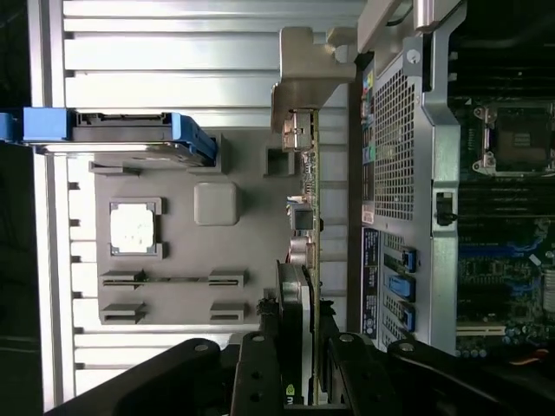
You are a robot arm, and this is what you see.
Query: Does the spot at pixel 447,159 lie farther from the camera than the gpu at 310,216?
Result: Yep
